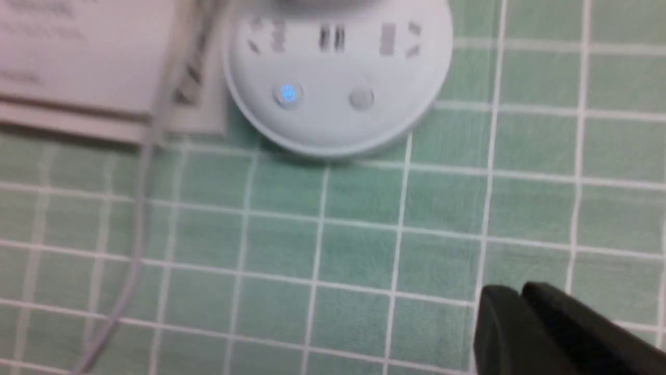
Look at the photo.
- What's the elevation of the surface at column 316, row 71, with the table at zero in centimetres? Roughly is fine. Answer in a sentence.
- It's 3 centimeters up.
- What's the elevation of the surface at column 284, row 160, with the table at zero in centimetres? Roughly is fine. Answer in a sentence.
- It's 0 centimeters up.
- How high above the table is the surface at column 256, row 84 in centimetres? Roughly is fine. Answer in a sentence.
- Its height is 3 centimeters.
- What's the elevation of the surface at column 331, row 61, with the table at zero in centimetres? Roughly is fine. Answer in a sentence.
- It's 3 centimeters up.
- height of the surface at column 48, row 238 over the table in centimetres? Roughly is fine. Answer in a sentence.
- It's 0 centimeters up.
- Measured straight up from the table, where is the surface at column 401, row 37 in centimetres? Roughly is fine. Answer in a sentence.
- It's 3 centimeters up.
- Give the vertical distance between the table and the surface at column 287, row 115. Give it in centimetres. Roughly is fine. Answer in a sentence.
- It's 3 centimeters up.
